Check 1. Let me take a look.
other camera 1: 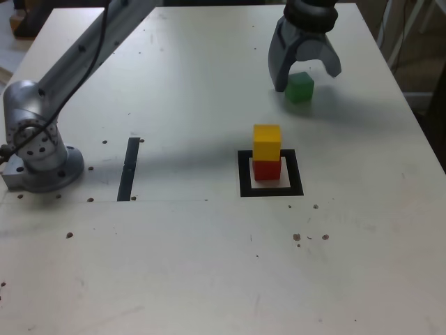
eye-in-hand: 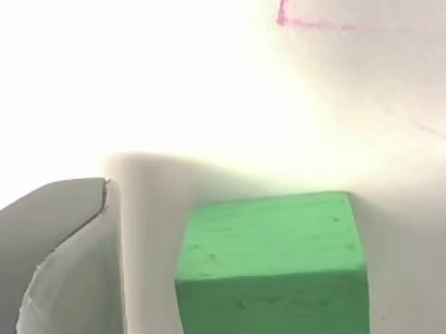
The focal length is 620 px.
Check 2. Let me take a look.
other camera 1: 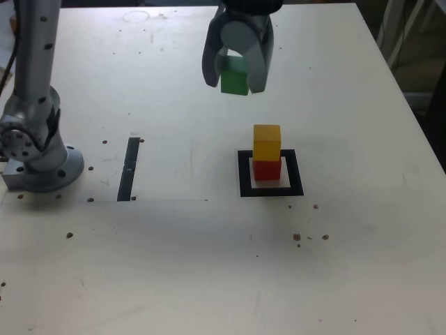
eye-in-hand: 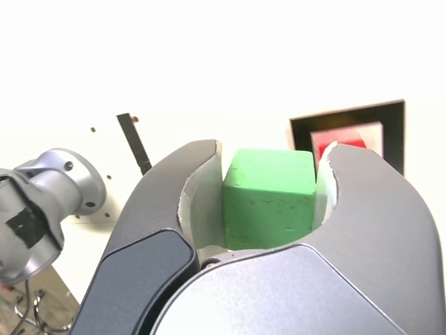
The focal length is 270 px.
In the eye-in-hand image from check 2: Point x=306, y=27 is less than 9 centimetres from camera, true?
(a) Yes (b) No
(b) No
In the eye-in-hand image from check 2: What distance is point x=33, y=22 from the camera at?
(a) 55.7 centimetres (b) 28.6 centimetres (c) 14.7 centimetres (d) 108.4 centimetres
(b) 28.6 centimetres
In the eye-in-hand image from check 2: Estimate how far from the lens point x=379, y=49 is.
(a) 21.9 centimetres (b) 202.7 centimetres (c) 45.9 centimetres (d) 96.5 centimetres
(a) 21.9 centimetres
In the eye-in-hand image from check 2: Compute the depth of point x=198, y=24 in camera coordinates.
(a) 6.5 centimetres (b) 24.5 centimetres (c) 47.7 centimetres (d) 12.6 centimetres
(b) 24.5 centimetres
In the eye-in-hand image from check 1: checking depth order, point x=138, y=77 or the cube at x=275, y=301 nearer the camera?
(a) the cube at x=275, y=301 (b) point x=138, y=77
(a) the cube at x=275, y=301
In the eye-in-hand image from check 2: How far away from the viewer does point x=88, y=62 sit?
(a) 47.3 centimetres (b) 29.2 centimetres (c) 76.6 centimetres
(b) 29.2 centimetres
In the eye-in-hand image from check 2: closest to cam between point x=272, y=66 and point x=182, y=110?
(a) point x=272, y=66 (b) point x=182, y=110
(a) point x=272, y=66
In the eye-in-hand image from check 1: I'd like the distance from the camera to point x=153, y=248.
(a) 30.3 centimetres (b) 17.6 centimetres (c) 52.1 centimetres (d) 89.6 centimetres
(b) 17.6 centimetres
